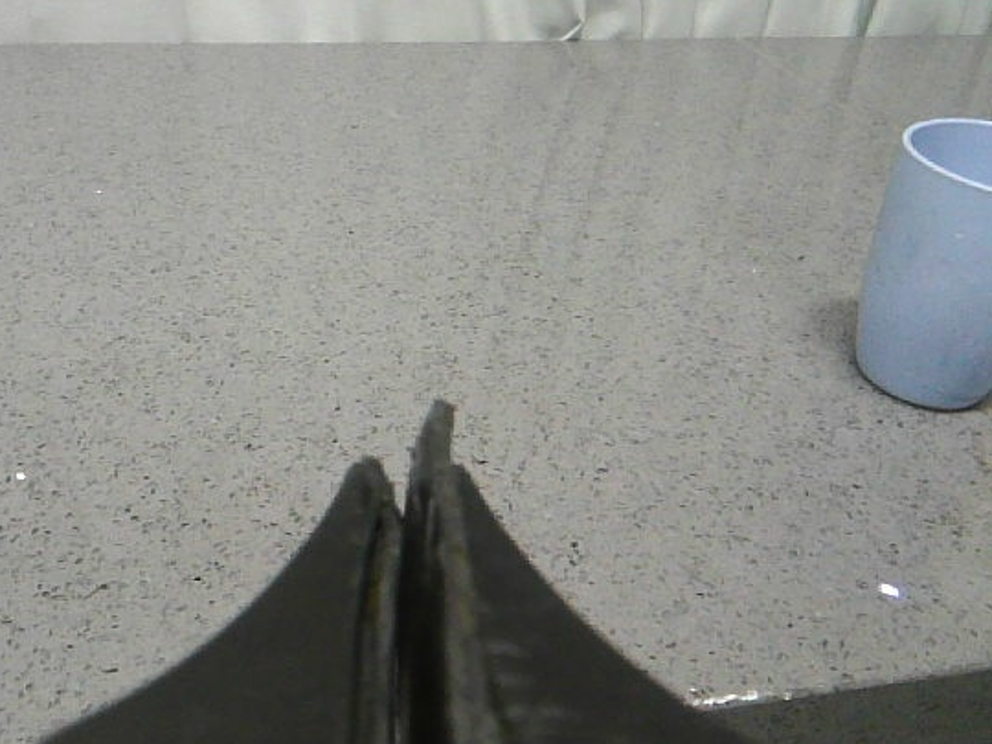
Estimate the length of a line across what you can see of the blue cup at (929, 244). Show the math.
Physical size ≈ 11.9 cm
Endpoints: (929, 120), (929, 406)
Size in the image = 406 - 120 = 286 px
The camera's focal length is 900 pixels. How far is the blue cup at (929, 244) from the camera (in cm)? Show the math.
Distance from the camera = focal length × physical size / size in the image = 900 × 11.9 / 286 = 37.4 cm
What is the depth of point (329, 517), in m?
0.099
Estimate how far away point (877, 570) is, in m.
0.314
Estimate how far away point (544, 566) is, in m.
0.309
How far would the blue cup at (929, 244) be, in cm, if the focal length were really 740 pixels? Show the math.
Distance from the camera = focal length × physical size / size in the image = 740 × 11.9 / 286 = 30.8 cm
